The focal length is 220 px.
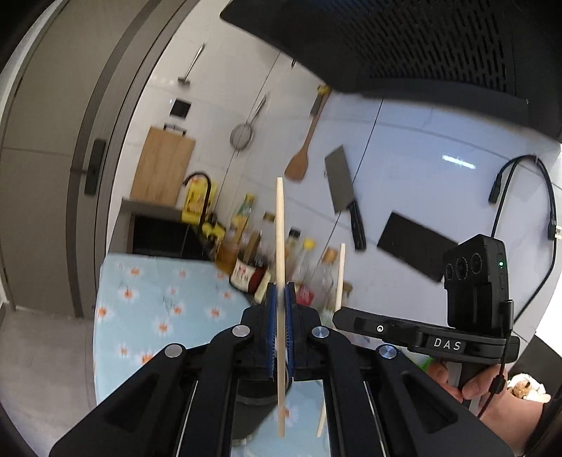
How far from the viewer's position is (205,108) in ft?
2.984

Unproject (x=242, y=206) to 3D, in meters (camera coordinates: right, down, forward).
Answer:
(-0.149, -0.110, 0.803)

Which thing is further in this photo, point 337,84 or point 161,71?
point 161,71

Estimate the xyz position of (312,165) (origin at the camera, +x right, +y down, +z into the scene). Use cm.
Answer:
(9.4, -21.9, 65.3)

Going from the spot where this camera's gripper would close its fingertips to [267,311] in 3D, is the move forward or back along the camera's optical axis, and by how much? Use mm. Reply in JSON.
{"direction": "back", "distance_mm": 38}

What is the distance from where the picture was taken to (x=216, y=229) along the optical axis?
1005 millimetres

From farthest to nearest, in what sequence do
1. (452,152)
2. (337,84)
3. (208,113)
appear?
(208,113) → (337,84) → (452,152)

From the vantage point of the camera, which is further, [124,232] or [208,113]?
[208,113]

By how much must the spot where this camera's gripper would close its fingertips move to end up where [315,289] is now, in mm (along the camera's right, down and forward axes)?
(83, 98, 390)

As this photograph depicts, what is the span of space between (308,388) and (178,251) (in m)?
0.945

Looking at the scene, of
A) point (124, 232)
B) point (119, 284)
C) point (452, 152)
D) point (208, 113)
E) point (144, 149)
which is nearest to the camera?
point (452, 152)

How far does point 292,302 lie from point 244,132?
3.350 feet

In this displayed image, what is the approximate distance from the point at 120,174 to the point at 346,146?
3.280 ft

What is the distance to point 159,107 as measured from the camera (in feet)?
2.553

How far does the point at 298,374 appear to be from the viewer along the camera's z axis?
6.6 cm

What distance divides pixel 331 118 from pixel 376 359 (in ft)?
2.287

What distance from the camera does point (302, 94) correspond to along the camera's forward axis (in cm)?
73.9

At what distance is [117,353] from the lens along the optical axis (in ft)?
0.863

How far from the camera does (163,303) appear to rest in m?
0.454

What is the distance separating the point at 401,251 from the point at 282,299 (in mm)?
386

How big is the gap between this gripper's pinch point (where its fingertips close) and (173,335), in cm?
38.2

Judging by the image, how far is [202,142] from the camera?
985mm

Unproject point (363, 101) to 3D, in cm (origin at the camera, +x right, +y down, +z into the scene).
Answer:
(24.1, -39.6, 52.1)

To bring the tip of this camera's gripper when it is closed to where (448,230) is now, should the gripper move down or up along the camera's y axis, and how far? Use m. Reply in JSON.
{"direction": "up", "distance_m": 0.044}

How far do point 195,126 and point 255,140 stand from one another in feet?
1.054

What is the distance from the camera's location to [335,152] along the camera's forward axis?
56.6 cm
